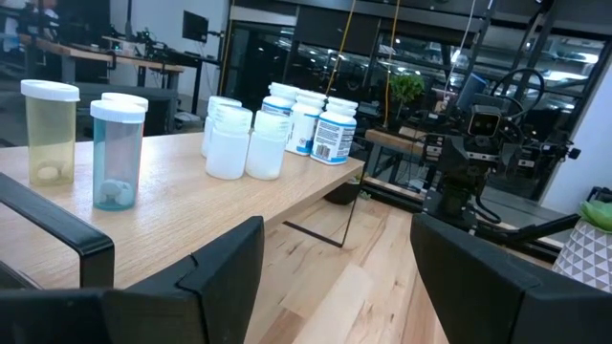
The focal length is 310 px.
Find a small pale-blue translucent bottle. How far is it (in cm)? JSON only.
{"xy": [118, 116], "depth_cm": 16.3}
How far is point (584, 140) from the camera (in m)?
4.213
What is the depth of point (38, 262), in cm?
13.3
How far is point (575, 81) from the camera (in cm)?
405.2
